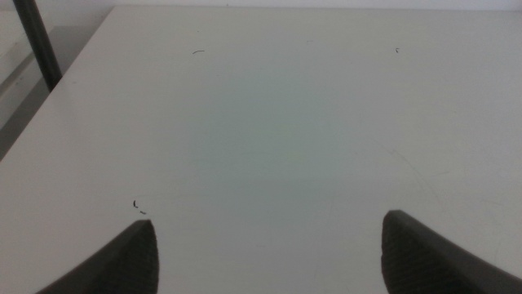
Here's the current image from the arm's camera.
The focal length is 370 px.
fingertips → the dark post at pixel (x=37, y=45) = 36.0 centimeters
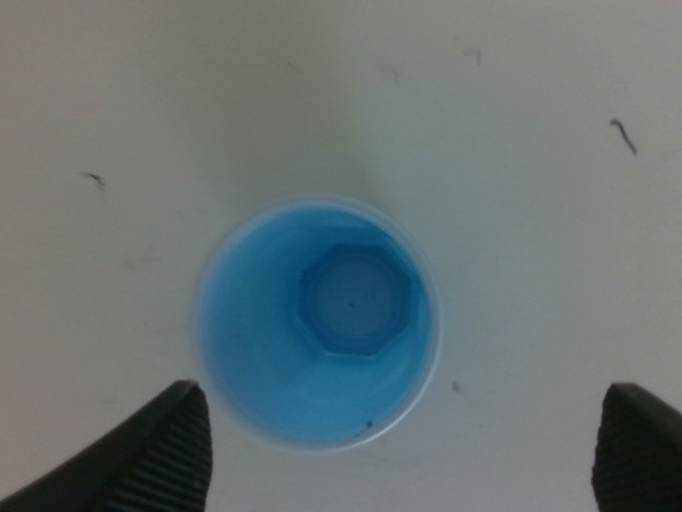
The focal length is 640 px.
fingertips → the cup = 14.8 centimeters
